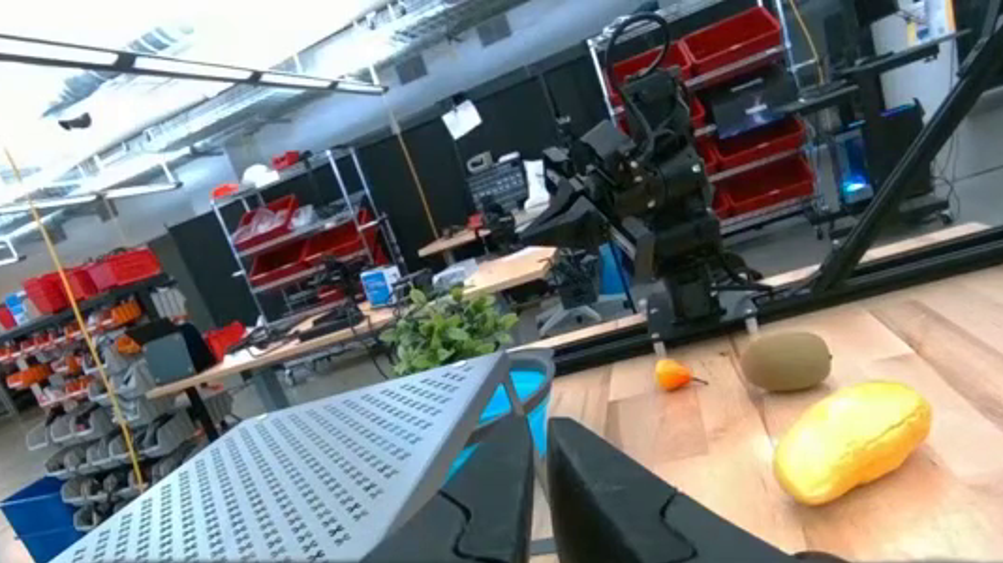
<question>For my lab report, what is the width of the yellow fruit at (861, 430)? A rough figure will do.</question>
<answer>57 mm</answer>
<question>How far off is the yellow fruit at (861, 430) from whoever took this picture? A rough figure will do.</question>
<answer>381 mm</answer>
<question>Determine the length of the yellow fruit at (861, 430). A rough figure will do.</question>
<answer>112 mm</answer>
